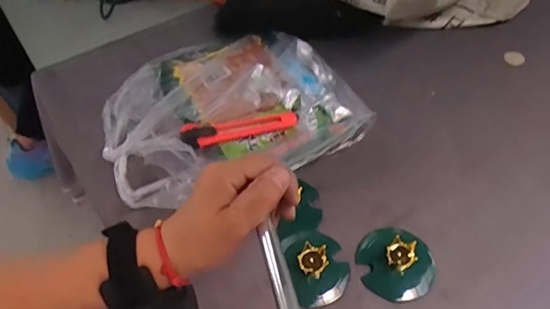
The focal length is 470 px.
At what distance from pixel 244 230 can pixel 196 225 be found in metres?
0.033

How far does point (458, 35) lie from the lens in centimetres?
68.3

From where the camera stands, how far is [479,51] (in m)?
0.685

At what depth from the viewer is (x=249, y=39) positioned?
0.627 metres

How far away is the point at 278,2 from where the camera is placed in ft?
2.150

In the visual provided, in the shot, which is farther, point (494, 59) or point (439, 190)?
point (494, 59)

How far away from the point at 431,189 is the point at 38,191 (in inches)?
48.51

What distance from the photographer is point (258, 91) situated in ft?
1.825

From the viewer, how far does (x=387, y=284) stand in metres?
0.454

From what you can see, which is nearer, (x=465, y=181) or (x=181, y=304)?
(x=181, y=304)

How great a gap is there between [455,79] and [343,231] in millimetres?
331

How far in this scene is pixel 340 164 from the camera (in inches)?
22.02

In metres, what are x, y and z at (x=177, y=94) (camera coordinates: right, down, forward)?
(-0.114, -0.070, 0.549)

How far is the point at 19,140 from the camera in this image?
4.240 ft

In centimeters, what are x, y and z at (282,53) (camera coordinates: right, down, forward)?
(0.9, -12.5, 57.9)

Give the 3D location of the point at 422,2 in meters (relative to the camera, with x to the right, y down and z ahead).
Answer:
(0.175, -0.181, 0.556)

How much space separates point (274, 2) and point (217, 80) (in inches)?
6.03

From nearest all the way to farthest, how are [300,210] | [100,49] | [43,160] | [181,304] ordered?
[181,304] < [300,210] < [100,49] < [43,160]

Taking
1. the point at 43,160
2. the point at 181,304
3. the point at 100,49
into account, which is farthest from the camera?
the point at 43,160

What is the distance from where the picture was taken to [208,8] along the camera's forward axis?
657mm

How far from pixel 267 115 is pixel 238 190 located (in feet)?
0.876

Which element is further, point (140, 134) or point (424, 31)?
point (424, 31)

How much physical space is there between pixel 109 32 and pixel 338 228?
0.437m
